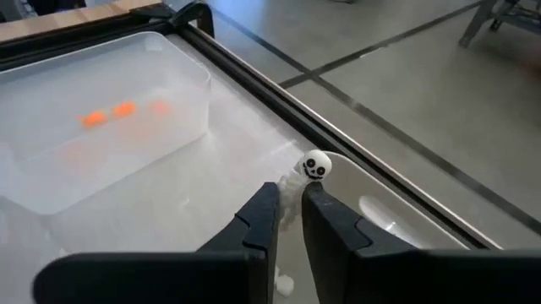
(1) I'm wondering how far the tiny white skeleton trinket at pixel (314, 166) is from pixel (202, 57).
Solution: 34.1 centimetres.
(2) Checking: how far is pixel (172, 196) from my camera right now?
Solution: 24.3 centimetres.
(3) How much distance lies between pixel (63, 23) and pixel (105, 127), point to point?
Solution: 38.7 centimetres.
